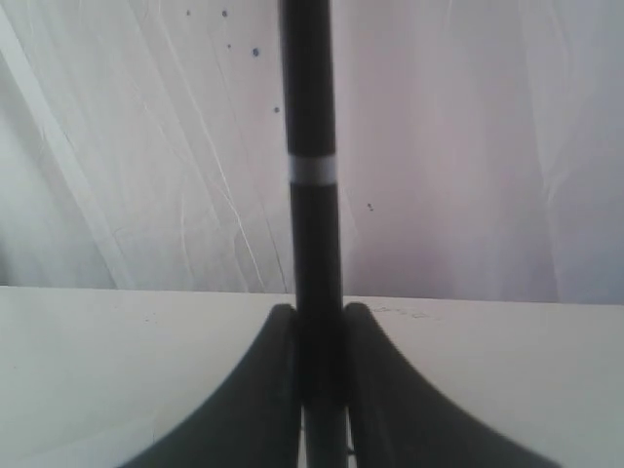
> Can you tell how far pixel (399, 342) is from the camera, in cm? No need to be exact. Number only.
54
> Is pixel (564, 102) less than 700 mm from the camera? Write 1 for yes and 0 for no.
1
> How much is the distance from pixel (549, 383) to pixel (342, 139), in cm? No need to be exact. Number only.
37
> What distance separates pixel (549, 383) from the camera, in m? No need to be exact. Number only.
0.43
